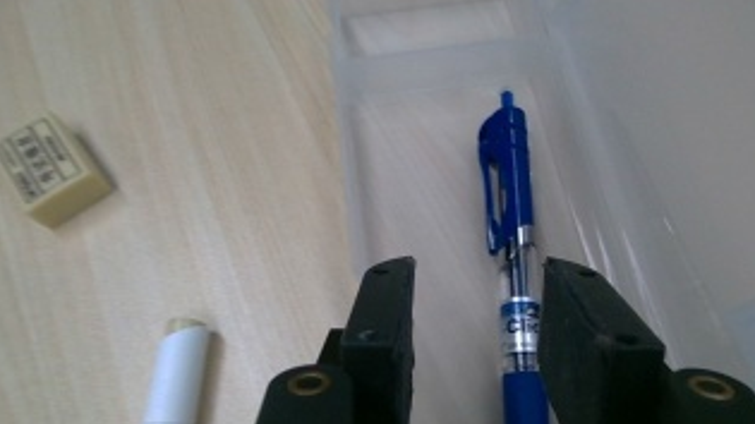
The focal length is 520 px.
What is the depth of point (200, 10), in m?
0.204
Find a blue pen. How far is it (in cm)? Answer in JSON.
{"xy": [502, 132], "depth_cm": 16.5}
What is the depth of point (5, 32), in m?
0.201
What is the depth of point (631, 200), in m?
0.167
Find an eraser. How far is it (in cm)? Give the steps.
Pixel: (53, 173)
Opposite edges: (22, 129), (76, 211)
Size in the image = sqrt((76 - 22)^2 + (211 - 129)^2) = 98 px
Real size: about 3.2 cm
Distance = focal length * real size / size in the image = 520 * 3.2 / 98 = 17.0 cm
